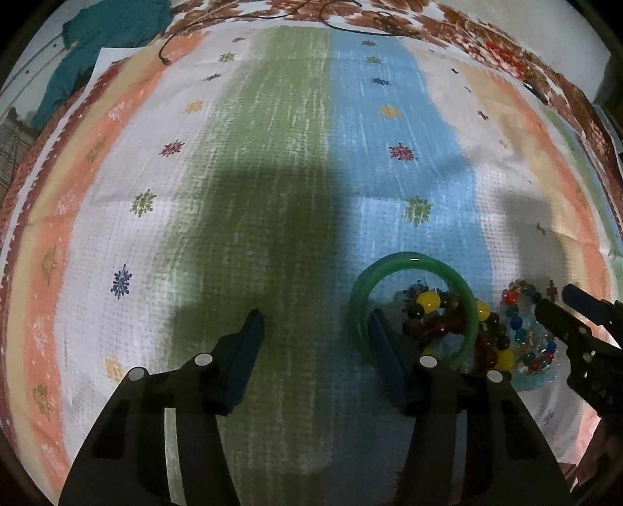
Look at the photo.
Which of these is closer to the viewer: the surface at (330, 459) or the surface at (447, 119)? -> the surface at (330, 459)
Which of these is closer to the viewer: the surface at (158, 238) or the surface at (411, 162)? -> the surface at (158, 238)
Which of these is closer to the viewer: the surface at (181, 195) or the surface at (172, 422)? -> the surface at (172, 422)
